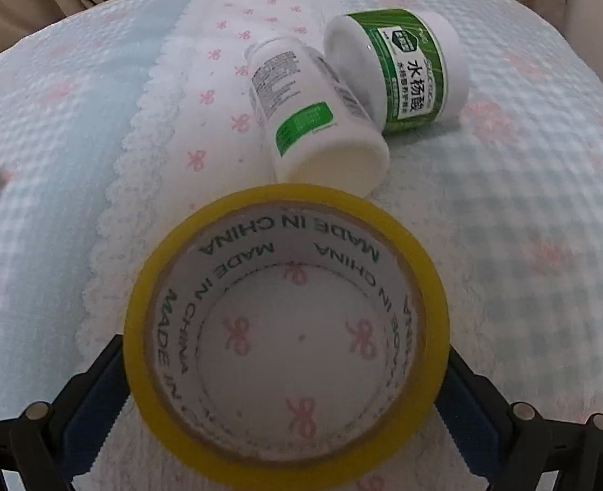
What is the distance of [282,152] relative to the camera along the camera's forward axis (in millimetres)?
125

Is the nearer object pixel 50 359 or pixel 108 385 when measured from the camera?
pixel 108 385

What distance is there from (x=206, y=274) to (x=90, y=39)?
1.266 feet

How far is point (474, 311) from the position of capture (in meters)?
0.121

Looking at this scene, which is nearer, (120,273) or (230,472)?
(230,472)

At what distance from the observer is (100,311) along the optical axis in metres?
0.127

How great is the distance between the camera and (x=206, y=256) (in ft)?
0.349

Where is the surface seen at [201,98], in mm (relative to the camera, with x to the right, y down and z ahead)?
(-64, -96, 195)

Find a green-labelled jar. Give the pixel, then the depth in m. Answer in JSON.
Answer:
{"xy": [406, 66], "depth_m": 0.124}

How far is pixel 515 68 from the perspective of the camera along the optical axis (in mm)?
206

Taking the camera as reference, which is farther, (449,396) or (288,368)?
(288,368)

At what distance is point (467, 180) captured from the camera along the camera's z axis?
15.2cm

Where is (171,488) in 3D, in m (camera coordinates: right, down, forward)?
(-0.046, 0.091, 0.092)

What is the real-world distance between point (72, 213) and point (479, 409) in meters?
0.206

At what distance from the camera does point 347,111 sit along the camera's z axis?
122mm

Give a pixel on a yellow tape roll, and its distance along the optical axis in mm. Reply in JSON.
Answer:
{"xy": [286, 336], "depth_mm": 121}

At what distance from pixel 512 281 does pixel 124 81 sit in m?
0.294

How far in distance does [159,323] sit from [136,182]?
0.105m

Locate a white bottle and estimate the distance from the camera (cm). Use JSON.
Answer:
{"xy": [320, 115], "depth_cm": 12.0}

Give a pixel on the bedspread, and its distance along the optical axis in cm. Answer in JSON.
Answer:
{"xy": [547, 255], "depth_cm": 12.8}

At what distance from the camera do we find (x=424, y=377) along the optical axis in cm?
7.6
